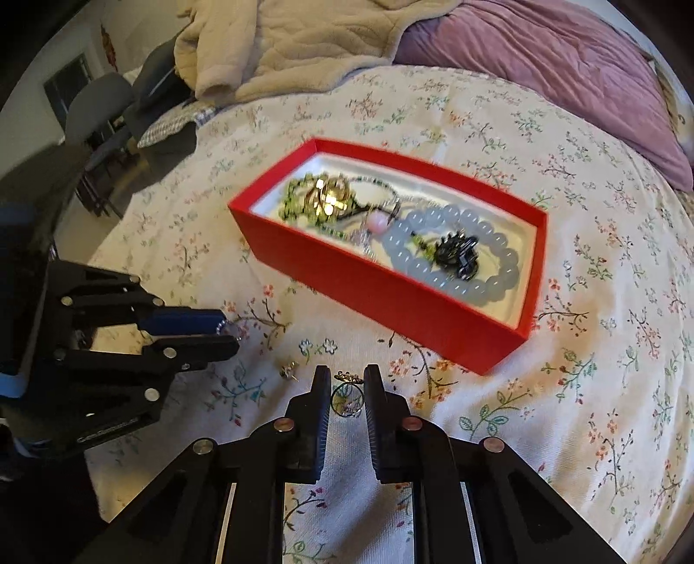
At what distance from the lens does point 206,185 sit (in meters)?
0.292

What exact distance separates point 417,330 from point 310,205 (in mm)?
97

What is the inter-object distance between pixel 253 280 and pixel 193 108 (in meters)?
0.752

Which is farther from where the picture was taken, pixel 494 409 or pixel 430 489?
pixel 494 409

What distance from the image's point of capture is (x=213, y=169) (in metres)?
0.319

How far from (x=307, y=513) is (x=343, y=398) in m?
0.070

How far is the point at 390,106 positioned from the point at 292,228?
0.295 metres

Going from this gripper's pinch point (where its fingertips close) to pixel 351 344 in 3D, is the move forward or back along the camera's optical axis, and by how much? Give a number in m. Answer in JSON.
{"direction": "forward", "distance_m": 0.028}

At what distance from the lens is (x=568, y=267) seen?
0.161 m

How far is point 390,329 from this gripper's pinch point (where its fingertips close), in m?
0.043

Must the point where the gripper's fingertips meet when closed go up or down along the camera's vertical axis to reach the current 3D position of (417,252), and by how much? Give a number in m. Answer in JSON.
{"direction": "up", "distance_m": 0.064}

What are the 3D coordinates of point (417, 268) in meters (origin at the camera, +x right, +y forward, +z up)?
(0.035, 0.130, 0.018)

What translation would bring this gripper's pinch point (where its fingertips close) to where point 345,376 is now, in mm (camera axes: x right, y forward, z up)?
(-3, 20, -4)

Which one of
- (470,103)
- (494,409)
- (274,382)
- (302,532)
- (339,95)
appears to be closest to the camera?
(302,532)

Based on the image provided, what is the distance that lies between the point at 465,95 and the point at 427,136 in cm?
11.9

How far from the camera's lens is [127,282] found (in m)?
0.126

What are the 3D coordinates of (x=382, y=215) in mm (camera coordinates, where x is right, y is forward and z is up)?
(19, 140, 49)

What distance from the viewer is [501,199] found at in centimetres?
13.7

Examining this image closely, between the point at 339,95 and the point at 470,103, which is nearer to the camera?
the point at 470,103

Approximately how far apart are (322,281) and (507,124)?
1.034 ft

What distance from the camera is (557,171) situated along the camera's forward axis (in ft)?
0.691

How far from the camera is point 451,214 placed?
0.467ft

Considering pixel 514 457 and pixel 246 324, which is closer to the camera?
pixel 514 457

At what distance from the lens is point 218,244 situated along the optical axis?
21.1 centimetres

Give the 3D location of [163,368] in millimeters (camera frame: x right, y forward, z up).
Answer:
(-89, 103, -30)

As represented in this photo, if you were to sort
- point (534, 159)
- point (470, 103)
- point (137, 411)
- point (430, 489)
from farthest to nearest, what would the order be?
point (470, 103)
point (534, 159)
point (137, 411)
point (430, 489)

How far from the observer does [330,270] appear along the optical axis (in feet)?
0.461
